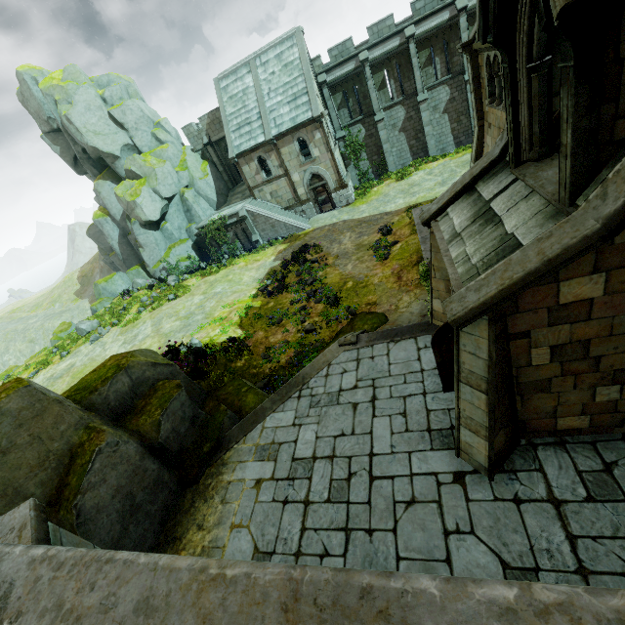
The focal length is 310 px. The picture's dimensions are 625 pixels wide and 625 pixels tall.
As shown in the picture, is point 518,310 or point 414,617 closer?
point 414,617

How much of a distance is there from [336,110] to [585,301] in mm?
29828

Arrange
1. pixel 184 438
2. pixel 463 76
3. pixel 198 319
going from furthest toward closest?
pixel 463 76, pixel 198 319, pixel 184 438

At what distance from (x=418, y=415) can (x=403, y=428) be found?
1.74ft

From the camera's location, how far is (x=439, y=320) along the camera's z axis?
10.4m

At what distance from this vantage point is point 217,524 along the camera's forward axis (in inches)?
323

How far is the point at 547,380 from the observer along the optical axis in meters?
5.74

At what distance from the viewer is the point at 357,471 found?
25.6ft

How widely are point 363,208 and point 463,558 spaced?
24.5 metres

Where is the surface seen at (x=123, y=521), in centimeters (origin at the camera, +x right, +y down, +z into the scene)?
(-482, 534, 797)

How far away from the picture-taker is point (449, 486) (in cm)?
674

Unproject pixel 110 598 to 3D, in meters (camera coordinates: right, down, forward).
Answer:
(-1.66, 2.35, 2.57)

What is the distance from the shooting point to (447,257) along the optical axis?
258 inches

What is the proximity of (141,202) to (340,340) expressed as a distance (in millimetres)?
25559

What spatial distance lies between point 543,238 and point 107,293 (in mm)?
34399

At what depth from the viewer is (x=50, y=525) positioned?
4109 mm

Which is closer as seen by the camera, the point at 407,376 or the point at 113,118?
the point at 407,376

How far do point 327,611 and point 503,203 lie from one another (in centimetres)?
681

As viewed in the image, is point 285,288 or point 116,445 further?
point 285,288

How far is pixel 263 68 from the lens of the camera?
26.1 metres

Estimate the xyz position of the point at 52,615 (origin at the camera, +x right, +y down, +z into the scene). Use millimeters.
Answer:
(-2211, 2575, 2654)

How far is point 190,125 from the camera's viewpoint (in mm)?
31219

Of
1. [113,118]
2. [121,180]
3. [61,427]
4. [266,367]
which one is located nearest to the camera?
[61,427]
